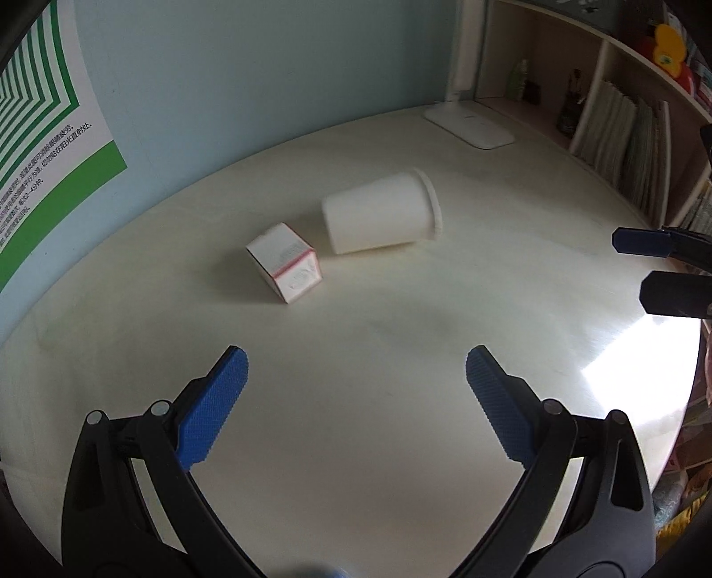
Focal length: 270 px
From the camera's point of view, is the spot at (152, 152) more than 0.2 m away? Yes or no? Yes.
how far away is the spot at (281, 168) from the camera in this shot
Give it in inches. Approximately 12.4 in.
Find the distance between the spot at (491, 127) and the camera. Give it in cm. Approximately 38.2 cm.
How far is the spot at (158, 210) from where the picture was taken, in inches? Approximately 11.2 in.
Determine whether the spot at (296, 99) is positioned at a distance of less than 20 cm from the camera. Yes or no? No.
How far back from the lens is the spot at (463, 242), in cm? Approximately 24.4 cm.
